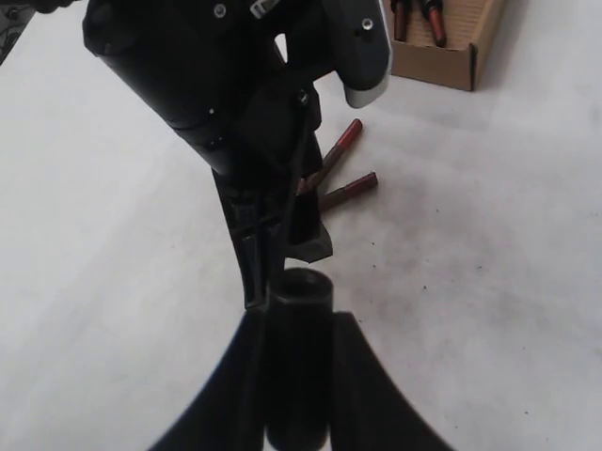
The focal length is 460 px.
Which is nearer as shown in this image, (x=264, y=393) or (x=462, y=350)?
(x=264, y=393)

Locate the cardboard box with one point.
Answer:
[451,42]

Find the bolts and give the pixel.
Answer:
(339,153)

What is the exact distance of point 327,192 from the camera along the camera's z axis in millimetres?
345

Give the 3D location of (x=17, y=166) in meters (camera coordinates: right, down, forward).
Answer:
(-0.303, -0.042, 0.497)

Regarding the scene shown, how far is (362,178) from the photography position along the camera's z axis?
0.331 meters

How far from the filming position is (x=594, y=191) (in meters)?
0.277

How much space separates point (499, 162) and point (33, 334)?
1.277 ft

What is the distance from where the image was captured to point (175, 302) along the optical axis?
34.7 centimetres

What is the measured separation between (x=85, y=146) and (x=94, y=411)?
0.259 m

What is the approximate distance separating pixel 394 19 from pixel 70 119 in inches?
13.88

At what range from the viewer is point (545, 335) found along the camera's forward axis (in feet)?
0.841

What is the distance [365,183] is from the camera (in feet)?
1.081

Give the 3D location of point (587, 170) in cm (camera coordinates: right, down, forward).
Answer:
(17.7, -2.1, 28.4)

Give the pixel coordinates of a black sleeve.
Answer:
[299, 319]

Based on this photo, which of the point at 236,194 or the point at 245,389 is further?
the point at 236,194

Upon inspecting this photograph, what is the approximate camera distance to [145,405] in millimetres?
321

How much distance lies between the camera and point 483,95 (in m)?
0.332

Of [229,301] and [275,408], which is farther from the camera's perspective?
[229,301]

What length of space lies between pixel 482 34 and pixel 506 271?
0.523ft
